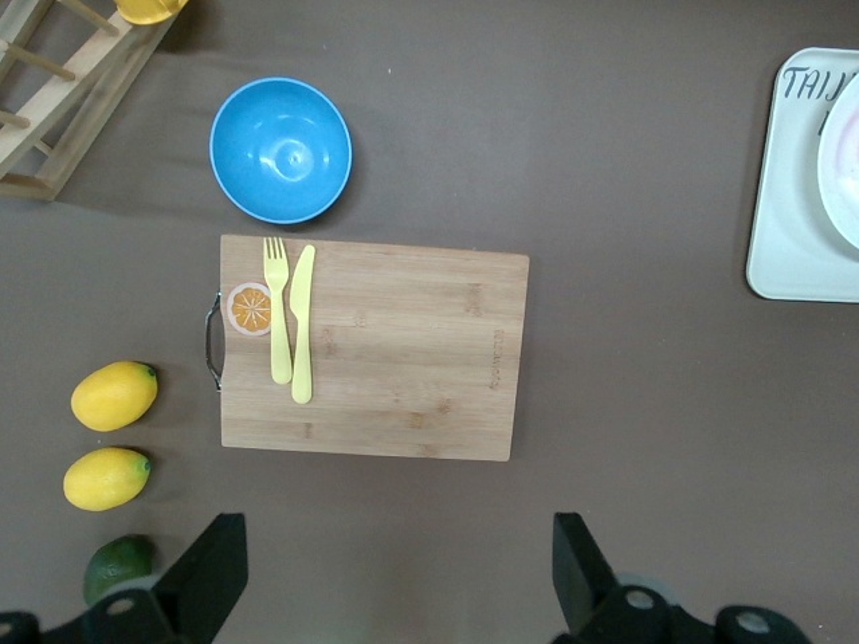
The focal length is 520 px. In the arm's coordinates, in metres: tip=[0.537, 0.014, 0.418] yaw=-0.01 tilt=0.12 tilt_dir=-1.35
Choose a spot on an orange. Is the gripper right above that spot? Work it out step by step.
Orange: pixel (248, 305)
Going straight down, the gripper lands at: (413, 306)
Offset right in the image ≈ -0.176 m
Offset up in the image ≈ 0.006 m
Image right, in the arm's axes = (cos(yaw), sin(yaw)) = (cos(-0.01), sin(-0.01)) = (1.000, -0.010)
Image up, in the arm's axes = (-sin(yaw), cos(yaw)) = (0.010, 1.000)
Move = offset right · image right + offset up · image up = -0.176 · (1.000, -0.010) + 0.006 · (0.010, 1.000) = (-0.176, 0.008) m
New position = tip + move = (0.537, 0.014) + (-0.176, 0.008) = (0.361, 0.022) m
Length of the move = √((-0.176)² + 0.008²) = 0.176 m
Lined up (within 0.02 m)? 0.176 ≥ 0.02, so no
